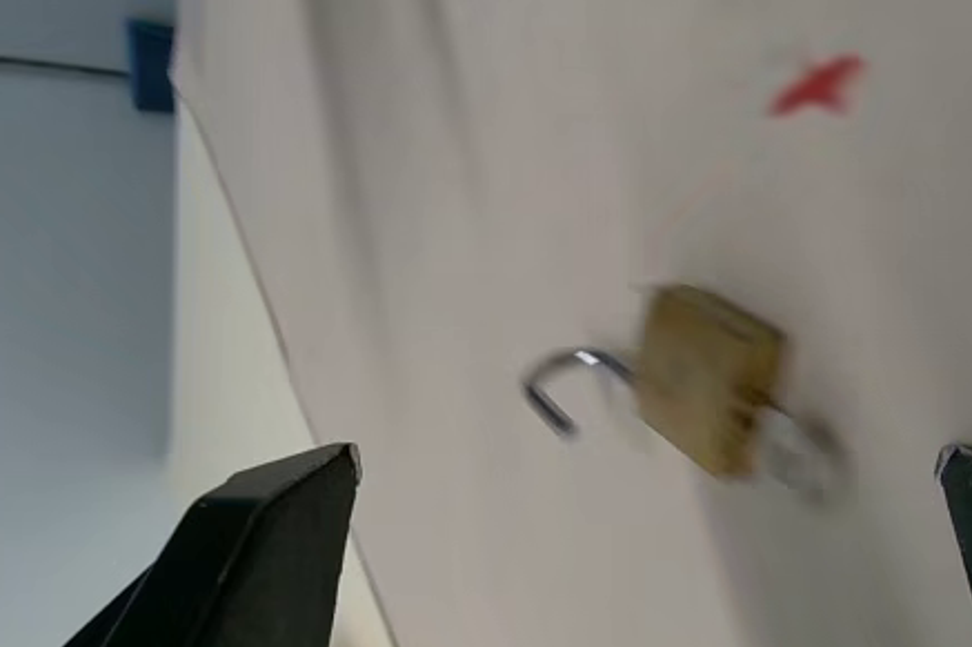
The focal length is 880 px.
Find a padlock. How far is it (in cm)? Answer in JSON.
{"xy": [703, 374], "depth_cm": 12.4}
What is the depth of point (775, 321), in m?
0.12
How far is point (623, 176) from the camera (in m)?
0.15
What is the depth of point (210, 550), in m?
0.07
